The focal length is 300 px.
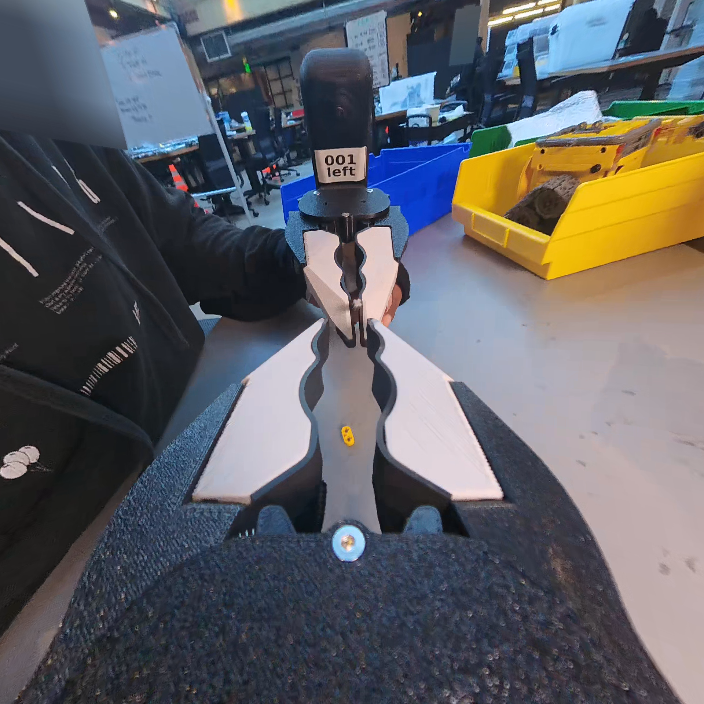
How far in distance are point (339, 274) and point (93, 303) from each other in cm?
18.7

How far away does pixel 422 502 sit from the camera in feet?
0.220

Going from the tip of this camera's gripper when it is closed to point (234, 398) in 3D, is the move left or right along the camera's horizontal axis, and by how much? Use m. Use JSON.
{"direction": "left", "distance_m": 0.035}

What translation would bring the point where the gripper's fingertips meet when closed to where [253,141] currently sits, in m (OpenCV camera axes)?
(-1.300, -2.776, 3.761)

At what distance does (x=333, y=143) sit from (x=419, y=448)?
227mm

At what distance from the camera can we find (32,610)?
0.568ft

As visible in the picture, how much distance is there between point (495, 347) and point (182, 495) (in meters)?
0.271

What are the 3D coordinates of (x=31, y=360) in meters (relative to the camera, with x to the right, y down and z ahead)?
(-0.196, 0.005, 0.180)

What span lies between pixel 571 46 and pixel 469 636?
445.4 cm

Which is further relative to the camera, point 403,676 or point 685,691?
point 685,691

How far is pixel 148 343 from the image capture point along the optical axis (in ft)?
0.863

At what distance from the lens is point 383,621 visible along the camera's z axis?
43 millimetres

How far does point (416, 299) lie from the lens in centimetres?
35.8

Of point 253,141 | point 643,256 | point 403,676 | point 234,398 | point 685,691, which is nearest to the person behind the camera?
point 403,676

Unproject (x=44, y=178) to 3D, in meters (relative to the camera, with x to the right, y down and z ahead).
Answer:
(-0.230, -0.130, 0.221)

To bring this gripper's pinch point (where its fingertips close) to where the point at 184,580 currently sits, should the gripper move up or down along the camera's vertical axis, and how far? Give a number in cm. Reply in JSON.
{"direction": "down", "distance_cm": 5.1}

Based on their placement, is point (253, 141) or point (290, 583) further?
point (253, 141)

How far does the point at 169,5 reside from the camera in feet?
15.988

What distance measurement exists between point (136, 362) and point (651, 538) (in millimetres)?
347

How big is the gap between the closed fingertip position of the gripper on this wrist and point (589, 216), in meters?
0.293

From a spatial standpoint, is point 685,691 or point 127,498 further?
point 685,691

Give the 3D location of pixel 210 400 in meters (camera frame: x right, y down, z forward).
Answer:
(-0.136, 0.047, 0.285)

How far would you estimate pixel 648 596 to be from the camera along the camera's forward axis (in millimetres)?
133

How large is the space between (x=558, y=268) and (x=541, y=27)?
14.884ft

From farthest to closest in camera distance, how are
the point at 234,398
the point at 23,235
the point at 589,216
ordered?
1. the point at 589,216
2. the point at 23,235
3. the point at 234,398

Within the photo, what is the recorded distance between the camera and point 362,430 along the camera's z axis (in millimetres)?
228

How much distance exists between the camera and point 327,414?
24.7 centimetres
